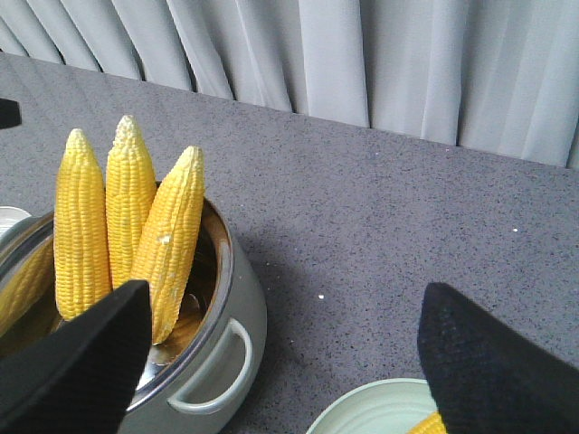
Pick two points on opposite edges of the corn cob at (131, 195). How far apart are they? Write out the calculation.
Physical size ≈ 13.9 cm
Edges: (131, 116), (131, 269)
Apparent size = 269 − 116 = 153 px
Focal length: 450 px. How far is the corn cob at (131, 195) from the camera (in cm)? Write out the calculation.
Depth = focal length × physical size / apparent size = 450 × 13.9 / 153 = 40.9 cm
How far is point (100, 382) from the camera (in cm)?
9.0
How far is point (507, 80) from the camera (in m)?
0.51
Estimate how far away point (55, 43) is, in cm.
93.3
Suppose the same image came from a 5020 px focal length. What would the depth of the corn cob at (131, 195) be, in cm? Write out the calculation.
Depth = focal length × physical size / apparent size = 5020 × 13.9 / 153 = 456.1 cm
